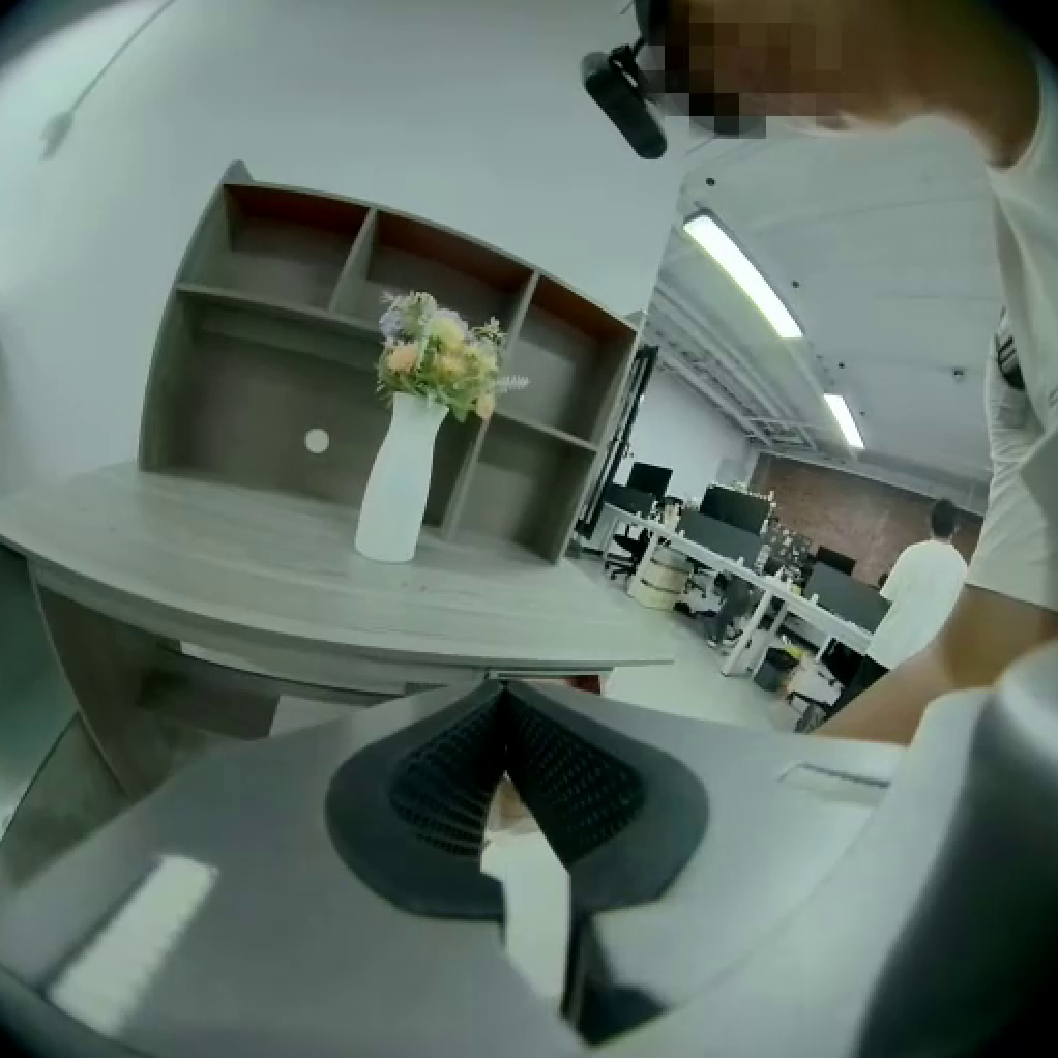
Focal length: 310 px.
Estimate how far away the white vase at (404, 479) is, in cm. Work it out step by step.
True size ~ 8.2 cm
Endpoints: (371, 471), (429, 486)
Size in the image = sqrt((429 - 371)**2 + (486 - 471)**2) = 60 px
Distance from the camera = focal length * true size / size in the image = 310 * 8.2 / 60 = 42.4 cm
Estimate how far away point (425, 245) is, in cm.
45.2
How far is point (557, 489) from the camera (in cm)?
72.6
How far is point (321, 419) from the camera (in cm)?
54.8
